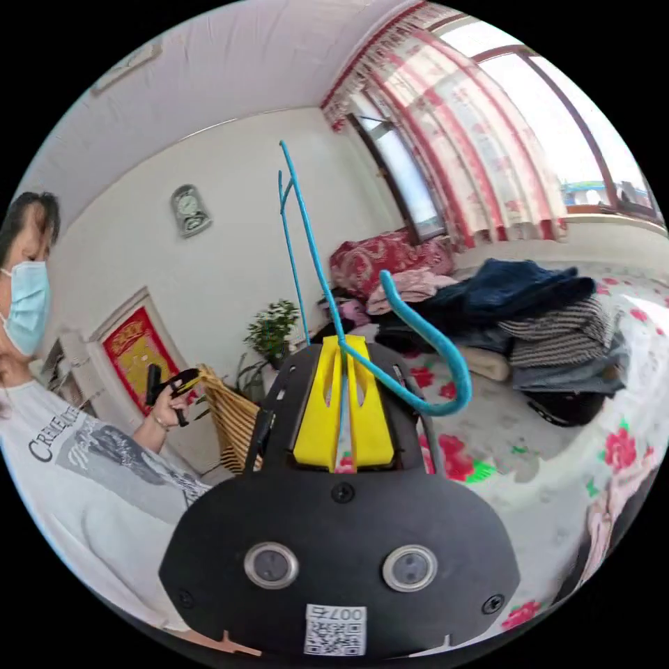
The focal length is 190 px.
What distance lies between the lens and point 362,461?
0.058 metres

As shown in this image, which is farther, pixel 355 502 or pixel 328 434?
pixel 328 434

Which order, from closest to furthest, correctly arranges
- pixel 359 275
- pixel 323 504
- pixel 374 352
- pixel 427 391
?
1. pixel 323 504
2. pixel 374 352
3. pixel 427 391
4. pixel 359 275

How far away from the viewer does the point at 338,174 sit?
5.001 feet

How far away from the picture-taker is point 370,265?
1.353 m

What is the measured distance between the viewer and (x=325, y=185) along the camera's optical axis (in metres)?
1.511

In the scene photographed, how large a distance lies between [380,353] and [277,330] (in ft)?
3.744

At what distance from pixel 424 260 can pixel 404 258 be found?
0.681ft

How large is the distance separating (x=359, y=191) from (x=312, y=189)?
49.7 centimetres

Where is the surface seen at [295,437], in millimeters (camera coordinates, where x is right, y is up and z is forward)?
(-15, -35, 66)

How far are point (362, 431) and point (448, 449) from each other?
501 mm

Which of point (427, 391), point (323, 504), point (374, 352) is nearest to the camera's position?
point (323, 504)

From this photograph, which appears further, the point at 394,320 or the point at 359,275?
the point at 359,275

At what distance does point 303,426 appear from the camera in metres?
0.069

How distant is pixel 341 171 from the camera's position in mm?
1525

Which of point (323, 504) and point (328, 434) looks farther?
point (328, 434)

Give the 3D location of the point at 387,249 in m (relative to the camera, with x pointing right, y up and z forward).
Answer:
(0.404, 0.717, 1.402)

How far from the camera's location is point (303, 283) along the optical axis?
5.215 feet

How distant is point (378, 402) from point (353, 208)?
2081mm

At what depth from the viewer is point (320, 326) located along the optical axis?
5.438ft

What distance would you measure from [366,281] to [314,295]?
512mm

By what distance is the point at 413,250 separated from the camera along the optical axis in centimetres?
147.9

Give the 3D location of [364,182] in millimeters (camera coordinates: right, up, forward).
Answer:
(292, 1654, 1635)
